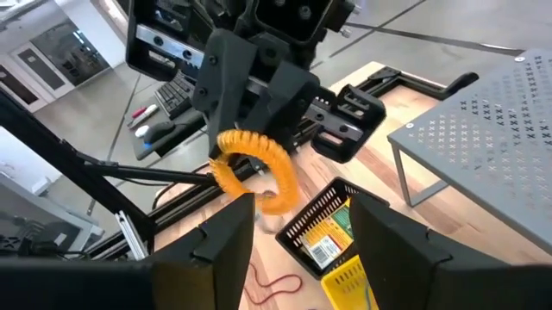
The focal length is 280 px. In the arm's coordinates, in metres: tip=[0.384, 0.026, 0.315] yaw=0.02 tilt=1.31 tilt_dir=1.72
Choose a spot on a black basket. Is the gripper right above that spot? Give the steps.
Black basket: at (340, 189)
Spot straight below the gripper: below the image
Offset right in the image ≈ -0.024 m
Offset up in the image ≈ 0.292 m
Image right, in the arm's axes = (cos(yaw), sin(yaw)) = (cos(0.02), sin(0.02)) = (1.000, 0.020)
Image up, in the arm's axes = (-sin(yaw), cos(yaw)) = (-0.020, 1.000)
Move = offset right · image right + offset up · image up = -0.024 · (1.000, 0.020) + 0.292 · (-0.020, 1.000) = (-0.030, 0.292) m
Goal = tip + move = (0.384, 0.026) + (-0.030, 0.292) = (0.354, 0.318) m
Distance to move = √((-0.030)² + 0.292²) = 0.294 m
Lined up (within 0.02 m)? 0.294 ≥ 0.02, so no
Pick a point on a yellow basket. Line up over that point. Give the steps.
Yellow basket: at (343, 282)
Spot straight below the gripper: below the image
Offset right in the image ≈ -0.050 m
Offset up in the image ≈ 0.123 m
Image right, in the arm's axes = (cos(yaw), sin(yaw)) = (cos(0.02), sin(0.02)) = (1.000, 0.020)
Image up, in the arm's axes = (-sin(yaw), cos(yaw)) = (-0.020, 1.000)
Move = offset right · image right + offset up · image up = -0.050 · (1.000, 0.020) + 0.123 · (-0.020, 1.000) = (-0.052, 0.122) m
Goal = tip + move = (0.384, 0.026) + (-0.052, 0.122) = (0.332, 0.148) m
Distance to move = √((-0.052)² + 0.122²) = 0.133 m
Lined up already (within 0.02 m)? 0.133 ≥ 0.02, so no
